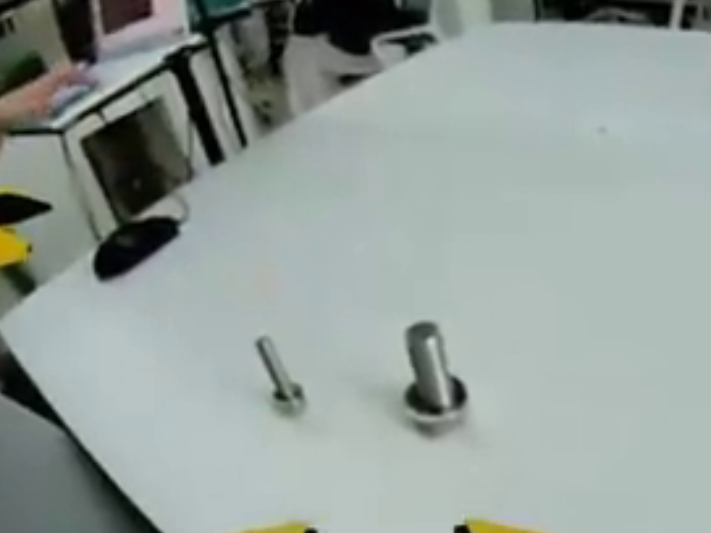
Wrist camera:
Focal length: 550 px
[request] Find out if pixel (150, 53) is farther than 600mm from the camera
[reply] Yes.
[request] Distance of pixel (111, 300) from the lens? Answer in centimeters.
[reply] Around 53.9cm.
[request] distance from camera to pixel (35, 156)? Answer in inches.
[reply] Somewhere near 70.1in.
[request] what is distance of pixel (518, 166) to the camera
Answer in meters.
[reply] Around 0.560m.
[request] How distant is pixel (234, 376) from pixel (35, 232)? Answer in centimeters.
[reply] Just about 190.4cm.
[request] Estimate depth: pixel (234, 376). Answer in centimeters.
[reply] It's roughly 39.4cm from the lens.
